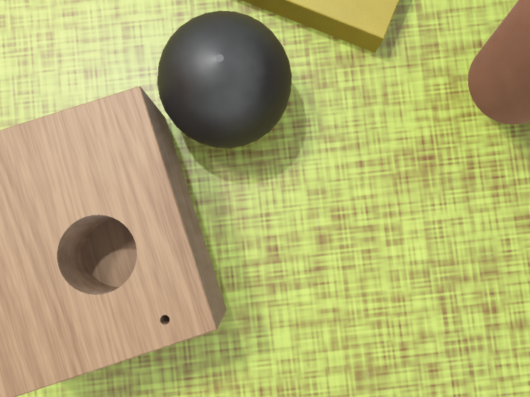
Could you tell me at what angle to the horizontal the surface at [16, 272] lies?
About 0°.
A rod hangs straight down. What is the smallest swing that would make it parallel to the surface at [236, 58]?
About 80°.
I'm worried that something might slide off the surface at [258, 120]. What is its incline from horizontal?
About 63°.
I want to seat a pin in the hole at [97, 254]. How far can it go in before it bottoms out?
About 3.4 cm.
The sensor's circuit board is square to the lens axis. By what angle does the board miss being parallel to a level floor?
About 4°.
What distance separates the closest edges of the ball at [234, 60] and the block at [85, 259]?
About 0.4 cm.
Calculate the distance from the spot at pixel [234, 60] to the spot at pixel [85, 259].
About 12.3 cm.
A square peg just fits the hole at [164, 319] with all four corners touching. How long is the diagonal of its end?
About 0.4 cm.
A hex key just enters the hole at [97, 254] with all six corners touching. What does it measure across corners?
About 3.5 cm.
